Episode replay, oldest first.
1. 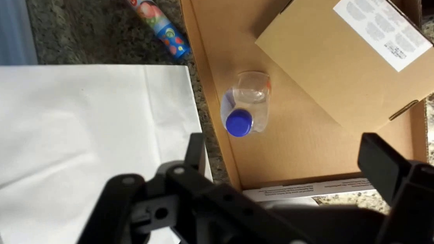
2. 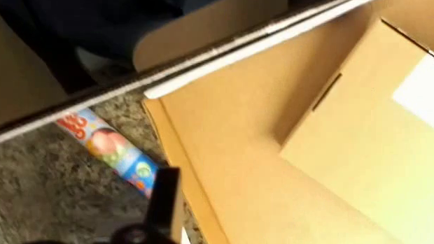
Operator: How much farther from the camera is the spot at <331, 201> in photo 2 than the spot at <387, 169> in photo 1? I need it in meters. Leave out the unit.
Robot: 0.412
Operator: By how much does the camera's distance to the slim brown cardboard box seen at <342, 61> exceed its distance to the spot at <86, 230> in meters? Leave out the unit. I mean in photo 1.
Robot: 0.320
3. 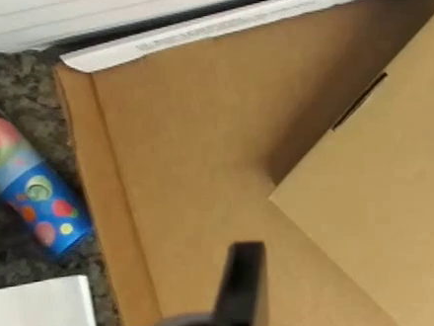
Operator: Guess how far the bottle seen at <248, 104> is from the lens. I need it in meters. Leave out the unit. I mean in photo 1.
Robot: 0.360
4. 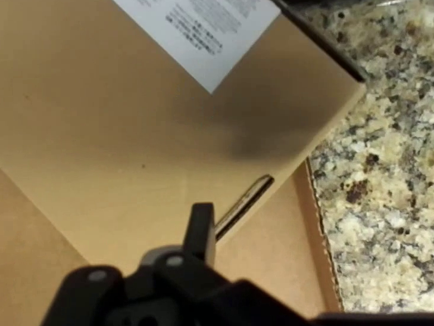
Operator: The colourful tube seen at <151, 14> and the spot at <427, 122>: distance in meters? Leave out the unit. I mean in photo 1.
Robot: 0.485
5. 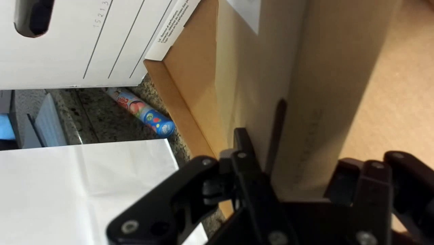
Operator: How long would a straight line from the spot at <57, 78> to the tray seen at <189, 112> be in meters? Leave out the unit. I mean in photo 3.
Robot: 0.080
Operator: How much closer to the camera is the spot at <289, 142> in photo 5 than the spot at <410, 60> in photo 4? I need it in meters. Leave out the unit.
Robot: 0.168
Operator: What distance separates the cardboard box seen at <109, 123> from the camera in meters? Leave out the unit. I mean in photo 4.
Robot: 0.228
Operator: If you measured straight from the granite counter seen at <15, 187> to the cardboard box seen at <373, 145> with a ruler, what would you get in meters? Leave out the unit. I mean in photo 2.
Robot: 0.364
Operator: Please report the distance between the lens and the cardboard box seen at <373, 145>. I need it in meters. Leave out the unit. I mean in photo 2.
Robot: 0.483
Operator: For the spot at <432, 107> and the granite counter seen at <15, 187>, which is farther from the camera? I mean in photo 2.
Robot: granite counter seen at <15, 187>
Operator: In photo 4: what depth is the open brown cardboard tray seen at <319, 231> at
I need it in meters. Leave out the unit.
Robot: 0.259
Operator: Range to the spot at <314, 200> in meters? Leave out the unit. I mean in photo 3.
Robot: 0.426
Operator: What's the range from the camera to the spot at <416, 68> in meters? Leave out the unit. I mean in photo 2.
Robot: 0.455
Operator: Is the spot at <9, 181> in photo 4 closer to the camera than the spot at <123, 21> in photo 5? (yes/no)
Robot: yes
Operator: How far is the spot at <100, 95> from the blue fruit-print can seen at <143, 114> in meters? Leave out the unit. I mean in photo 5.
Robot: 0.176
